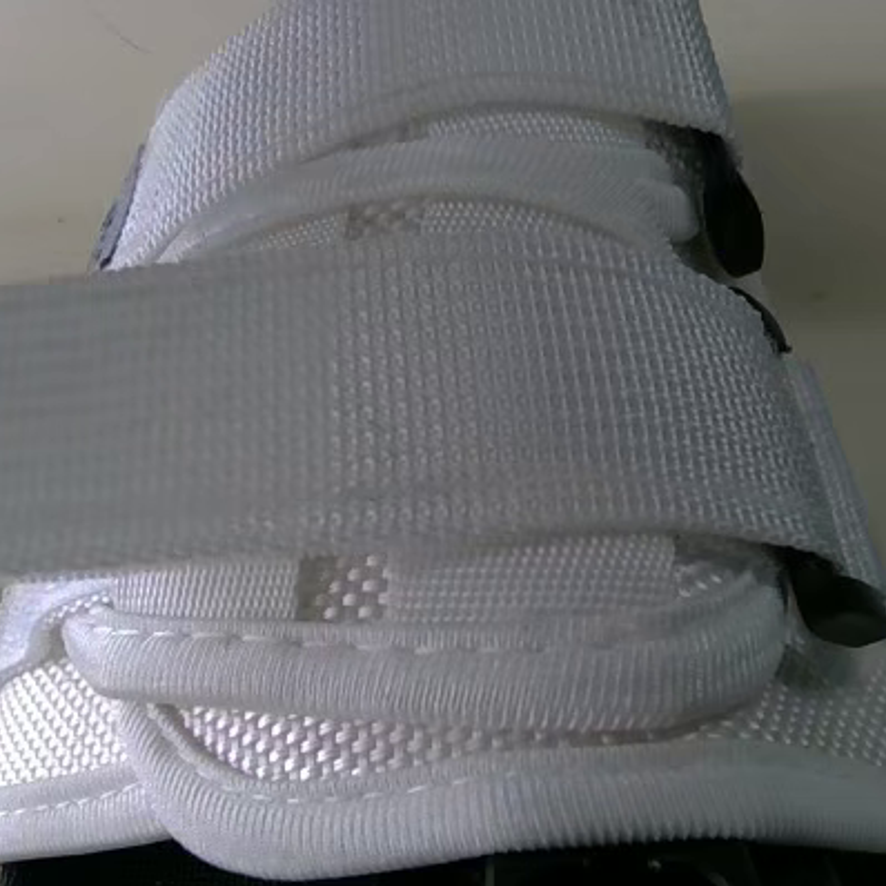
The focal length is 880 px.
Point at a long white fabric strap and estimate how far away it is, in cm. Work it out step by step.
Pixel: (404, 388)
Endpoints: (293, 249), (304, 550)
Span in pixels = √((304 − 293)² + (550 − 249)²) = 301 px
Real span ≈ 2.2 cm
Depth = focal length × real span ÷ span in pixels = 880 × 2.2 ÷ 301 = 6.4 cm
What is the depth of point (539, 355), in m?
0.064
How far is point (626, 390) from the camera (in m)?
0.065
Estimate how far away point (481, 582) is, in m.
0.061
